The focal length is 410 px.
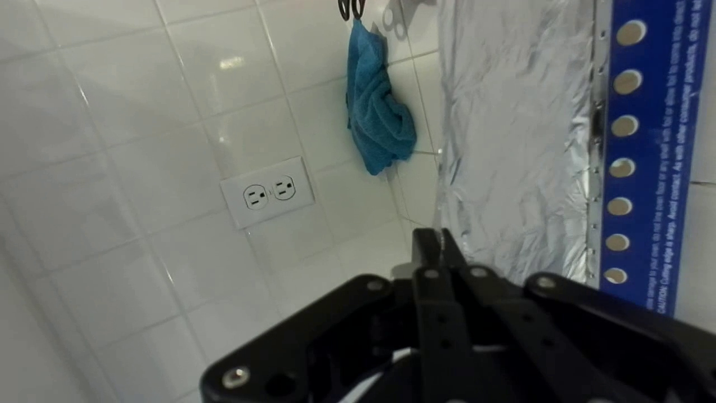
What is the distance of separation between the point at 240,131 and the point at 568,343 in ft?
1.682

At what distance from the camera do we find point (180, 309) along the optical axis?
1.811 ft

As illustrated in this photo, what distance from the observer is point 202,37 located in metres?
0.507

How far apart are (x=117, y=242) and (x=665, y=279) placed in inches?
21.78

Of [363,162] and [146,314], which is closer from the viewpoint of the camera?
[146,314]

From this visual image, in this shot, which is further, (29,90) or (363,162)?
(363,162)

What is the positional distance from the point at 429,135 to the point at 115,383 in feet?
1.687

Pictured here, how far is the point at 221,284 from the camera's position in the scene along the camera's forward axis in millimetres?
566

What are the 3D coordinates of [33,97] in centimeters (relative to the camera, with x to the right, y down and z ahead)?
(-35.9, -11.8, 45.2)

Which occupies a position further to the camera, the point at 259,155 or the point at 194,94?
the point at 259,155

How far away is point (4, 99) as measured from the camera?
1.453 ft

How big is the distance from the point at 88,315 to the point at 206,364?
0.165 metres

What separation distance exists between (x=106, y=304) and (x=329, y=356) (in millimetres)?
526

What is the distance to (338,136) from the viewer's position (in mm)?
599

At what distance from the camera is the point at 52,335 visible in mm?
495

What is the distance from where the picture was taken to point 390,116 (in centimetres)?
51.1

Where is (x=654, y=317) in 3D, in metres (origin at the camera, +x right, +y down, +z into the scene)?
(0.074, 0.028, 0.104)

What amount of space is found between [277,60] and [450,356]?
1.738ft

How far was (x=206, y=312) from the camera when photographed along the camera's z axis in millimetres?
566

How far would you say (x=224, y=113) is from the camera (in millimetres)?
530

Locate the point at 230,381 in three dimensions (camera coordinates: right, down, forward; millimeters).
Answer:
(-27, 36, 84)

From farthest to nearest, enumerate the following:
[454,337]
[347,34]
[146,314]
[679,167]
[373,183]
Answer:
[373,183] → [347,34] → [146,314] → [679,167] → [454,337]

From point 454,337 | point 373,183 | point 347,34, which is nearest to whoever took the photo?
point 454,337
